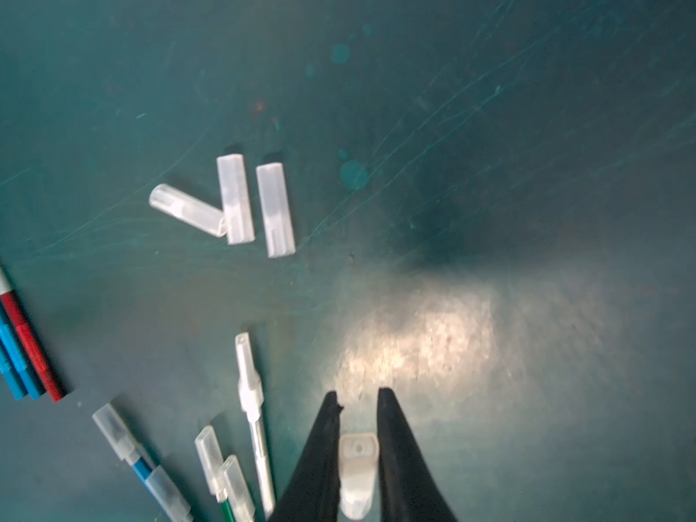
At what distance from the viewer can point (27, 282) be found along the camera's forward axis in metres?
0.23

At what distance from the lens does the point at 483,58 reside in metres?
0.10

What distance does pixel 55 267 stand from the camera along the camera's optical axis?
0.21 m

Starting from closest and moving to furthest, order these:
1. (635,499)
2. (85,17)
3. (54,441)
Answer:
(635,499), (85,17), (54,441)

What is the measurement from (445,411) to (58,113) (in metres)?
0.27

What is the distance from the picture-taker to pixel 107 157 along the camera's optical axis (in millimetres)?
170

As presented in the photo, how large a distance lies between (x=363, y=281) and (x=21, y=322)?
11.59 inches

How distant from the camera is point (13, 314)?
0.24 meters

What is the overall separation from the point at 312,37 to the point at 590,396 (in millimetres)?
178

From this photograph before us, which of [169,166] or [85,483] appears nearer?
[169,166]

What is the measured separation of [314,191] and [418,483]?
0.11 m

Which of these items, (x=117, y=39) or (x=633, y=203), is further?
(x=117, y=39)

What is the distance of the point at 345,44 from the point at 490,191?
0.257ft

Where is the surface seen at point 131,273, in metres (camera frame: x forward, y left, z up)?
(0.190, 0.138, -0.007)

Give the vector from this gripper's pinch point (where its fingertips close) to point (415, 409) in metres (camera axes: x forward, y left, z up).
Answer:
(0.052, -0.032, -0.023)

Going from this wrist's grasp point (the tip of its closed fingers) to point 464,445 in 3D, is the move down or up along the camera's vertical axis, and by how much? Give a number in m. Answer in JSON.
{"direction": "down", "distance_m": 0.038}

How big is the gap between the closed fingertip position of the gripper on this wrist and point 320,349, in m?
0.06

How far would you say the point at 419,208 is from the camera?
121 millimetres

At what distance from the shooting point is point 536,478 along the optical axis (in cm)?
13.9

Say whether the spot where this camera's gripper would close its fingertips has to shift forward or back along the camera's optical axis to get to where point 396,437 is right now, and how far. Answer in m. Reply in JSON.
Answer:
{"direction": "back", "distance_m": 0.023}

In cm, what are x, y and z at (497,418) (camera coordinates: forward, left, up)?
(13.6, -6.8, -6.7)

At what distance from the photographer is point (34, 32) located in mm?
163

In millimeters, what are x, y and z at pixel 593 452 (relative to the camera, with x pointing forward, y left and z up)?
(127, -104, -76)

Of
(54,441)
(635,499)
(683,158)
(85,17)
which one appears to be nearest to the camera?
(683,158)

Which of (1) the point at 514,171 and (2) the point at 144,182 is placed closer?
(1) the point at 514,171

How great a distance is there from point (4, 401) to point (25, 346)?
113 mm

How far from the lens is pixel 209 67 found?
134 mm
